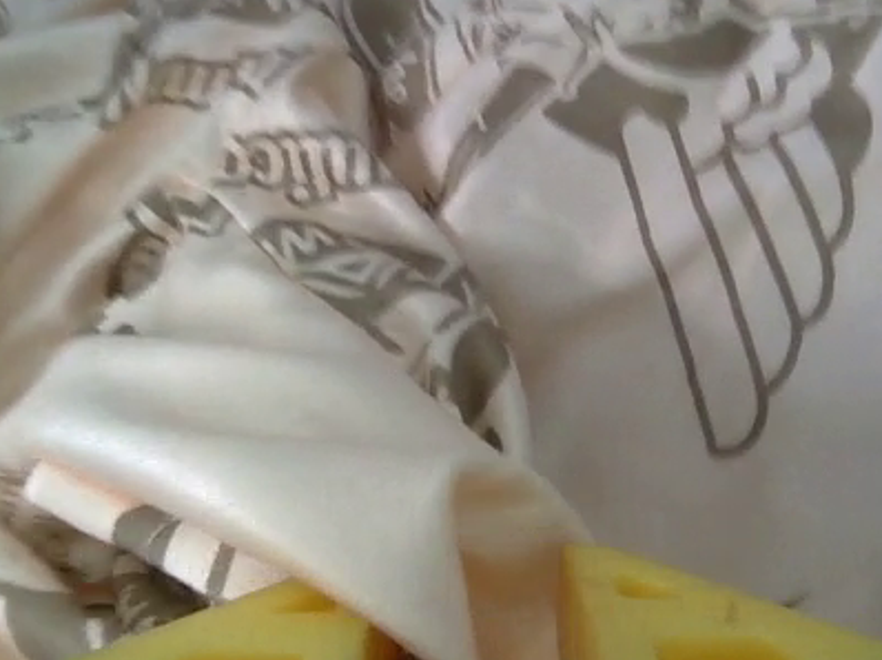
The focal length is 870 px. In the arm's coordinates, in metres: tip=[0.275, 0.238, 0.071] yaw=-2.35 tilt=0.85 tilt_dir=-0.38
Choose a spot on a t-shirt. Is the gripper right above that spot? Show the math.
T-shirt: pixel (490, 552)
Where the gripper would land: (480, 592)
Offset right in the picture: about 0.003 m
Offset up in the picture: about 0.004 m
Picture right, in the arm's axes = (cos(yaw), sin(yaw)) = (cos(-2.35), sin(-2.35)) = (-0.703, -0.711)
Picture up, in the arm's axes = (-sin(yaw), cos(yaw)) = (0.711, -0.703)
Move = offset right * picture right + offset up * picture up = 0.003 * (-0.703, -0.711) + 0.004 * (0.711, -0.703) = (0.001, -0.005) m
Target = tip + move = (0.275, 0.238) + (0.001, -0.005) = (0.276, 0.233) m
Length of the move = sqrt(0.001^2 + (-0.005)^2) = 0.005 m
Lined up (within 0.02 m)? 0.005 < 0.02, so yes
